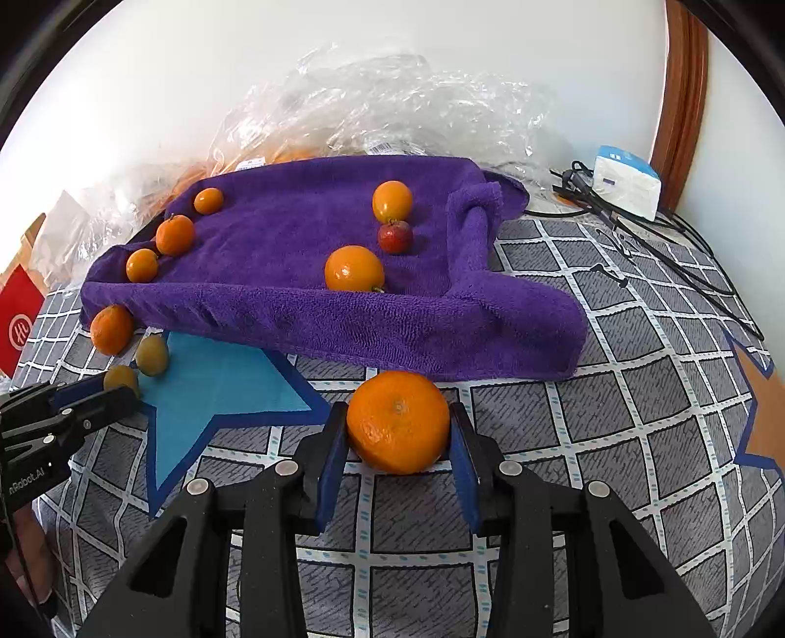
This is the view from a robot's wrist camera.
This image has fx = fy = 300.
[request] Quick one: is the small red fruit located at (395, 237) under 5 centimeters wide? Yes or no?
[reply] yes
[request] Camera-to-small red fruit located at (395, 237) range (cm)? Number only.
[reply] 18.3
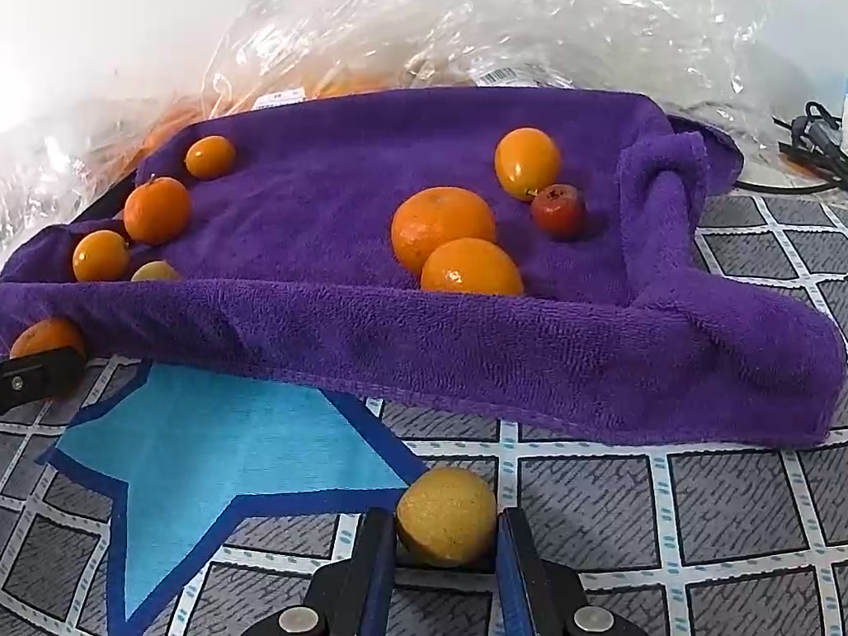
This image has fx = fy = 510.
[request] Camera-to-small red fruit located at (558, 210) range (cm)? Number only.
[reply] 18.7
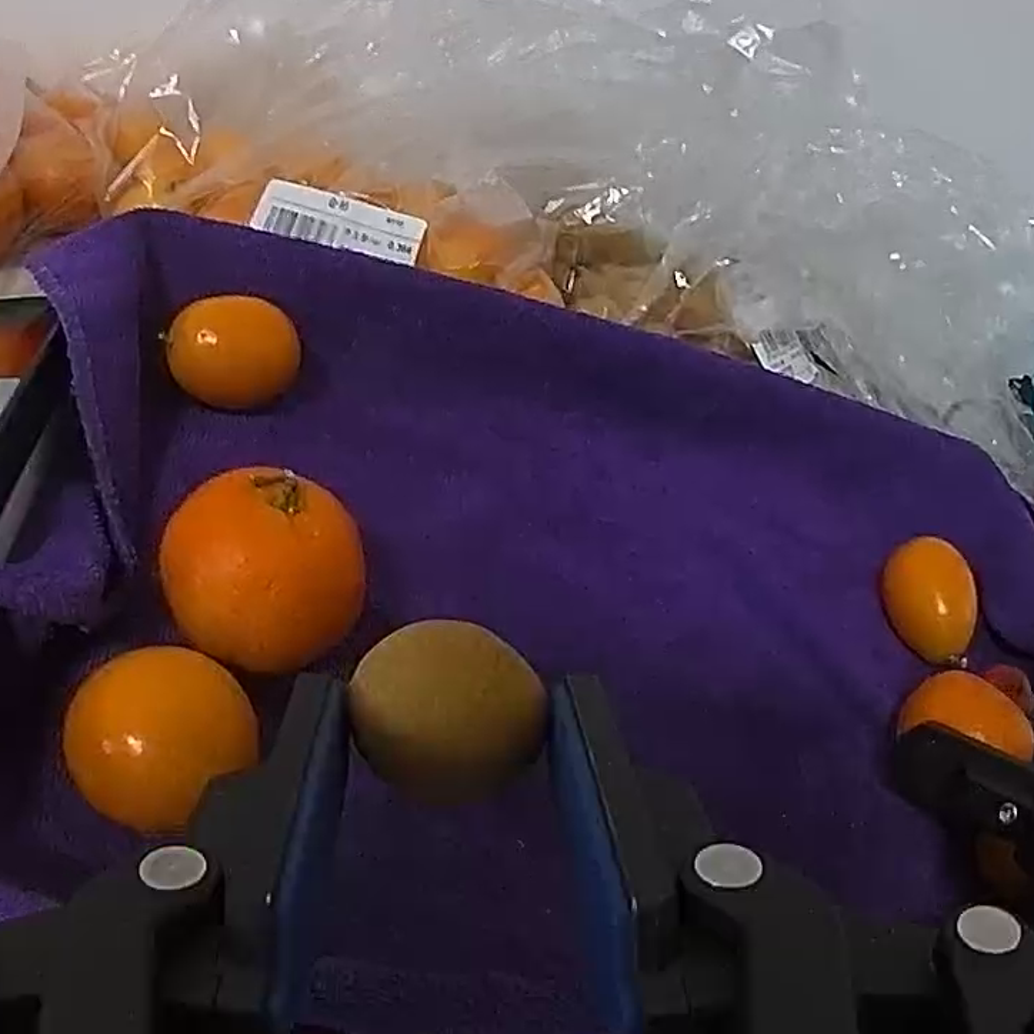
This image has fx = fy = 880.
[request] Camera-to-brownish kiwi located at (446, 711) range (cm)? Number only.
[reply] 11.2
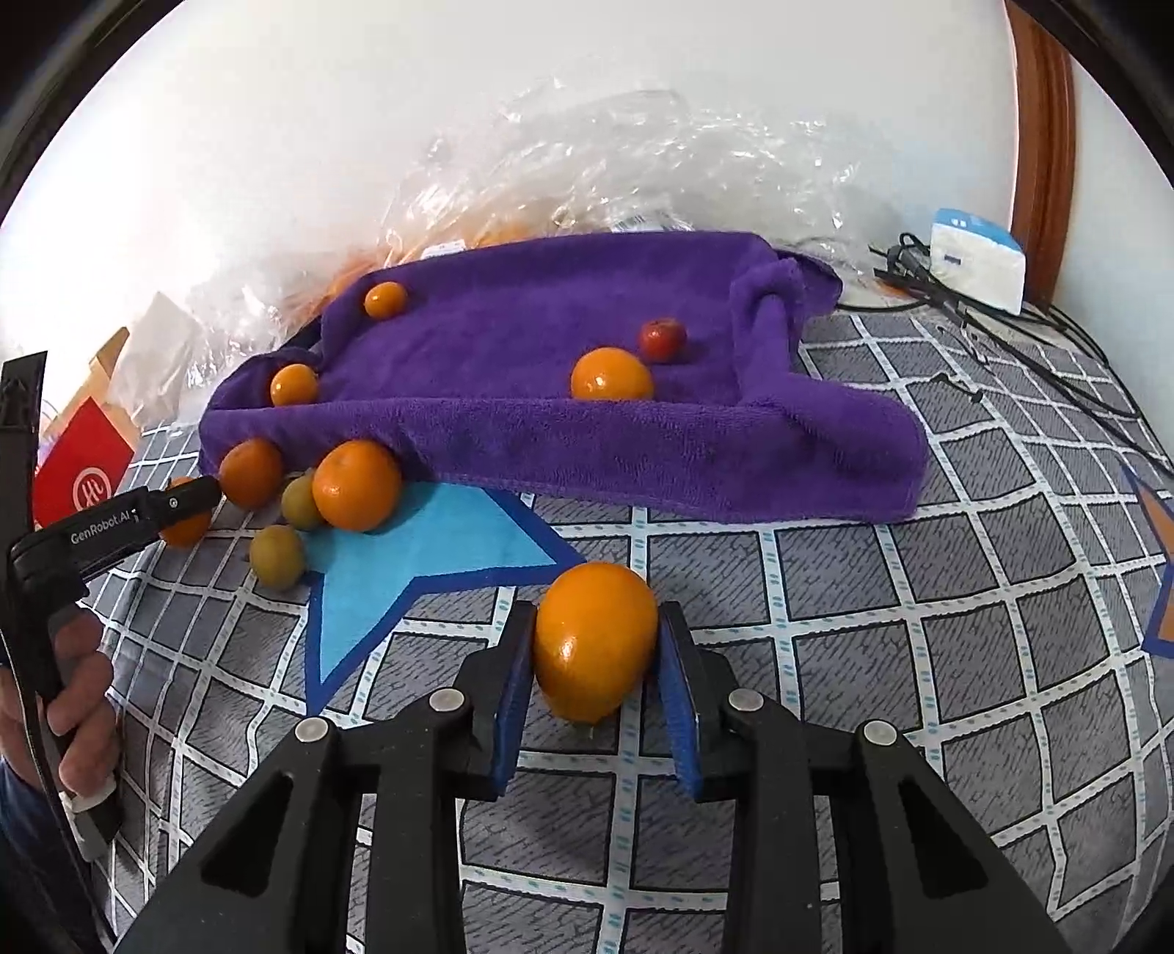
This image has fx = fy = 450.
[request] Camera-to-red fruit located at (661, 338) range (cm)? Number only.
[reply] 19.7
